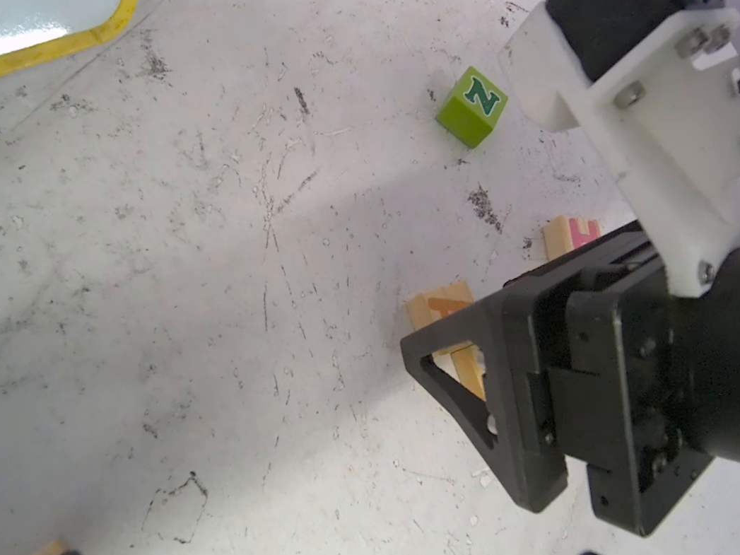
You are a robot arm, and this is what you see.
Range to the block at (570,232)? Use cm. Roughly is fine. 27
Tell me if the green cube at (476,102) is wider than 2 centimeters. yes
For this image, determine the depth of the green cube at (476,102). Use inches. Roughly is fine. 11
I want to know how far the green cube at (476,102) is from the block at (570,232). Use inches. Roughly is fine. 3
